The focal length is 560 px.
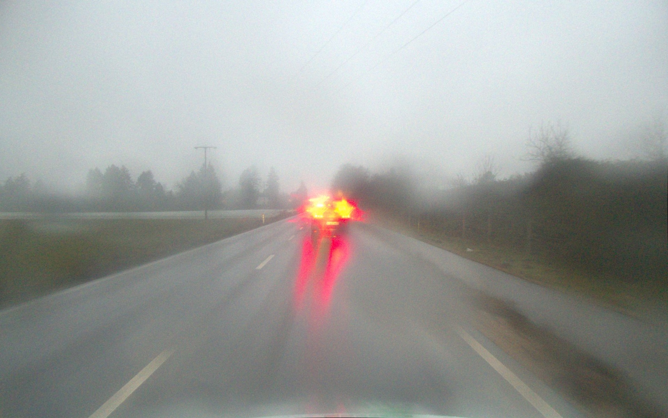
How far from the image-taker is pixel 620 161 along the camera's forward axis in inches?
1208

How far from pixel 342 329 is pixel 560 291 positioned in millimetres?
7193

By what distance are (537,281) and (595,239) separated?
129 inches

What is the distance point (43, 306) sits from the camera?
32.5 feet

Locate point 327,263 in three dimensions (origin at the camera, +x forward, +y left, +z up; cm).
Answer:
(2214, 47, -217)

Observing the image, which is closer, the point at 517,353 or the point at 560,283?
the point at 517,353

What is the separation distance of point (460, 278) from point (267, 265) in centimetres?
517

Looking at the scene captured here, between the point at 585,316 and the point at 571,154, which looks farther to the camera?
the point at 571,154

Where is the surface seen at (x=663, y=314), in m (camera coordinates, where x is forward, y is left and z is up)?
(9.59, -5.53, -1.77)

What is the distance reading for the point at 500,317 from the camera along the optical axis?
339 inches

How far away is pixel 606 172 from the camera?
31.7 meters

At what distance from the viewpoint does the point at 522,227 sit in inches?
835

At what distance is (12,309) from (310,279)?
13.1m

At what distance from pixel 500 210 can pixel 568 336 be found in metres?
18.5

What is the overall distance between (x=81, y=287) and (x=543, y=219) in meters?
15.5

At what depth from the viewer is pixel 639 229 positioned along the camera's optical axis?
1486cm

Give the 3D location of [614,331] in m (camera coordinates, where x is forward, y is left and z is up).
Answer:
(8.20, -4.02, -1.75)

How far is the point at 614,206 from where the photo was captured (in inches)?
681

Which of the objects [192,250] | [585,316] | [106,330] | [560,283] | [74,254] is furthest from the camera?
[74,254]

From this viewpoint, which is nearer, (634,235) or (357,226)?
(634,235)

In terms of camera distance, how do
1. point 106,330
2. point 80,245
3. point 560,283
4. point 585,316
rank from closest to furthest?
point 106,330 → point 585,316 → point 560,283 → point 80,245

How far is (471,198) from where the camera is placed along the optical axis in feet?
140

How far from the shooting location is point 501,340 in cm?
694
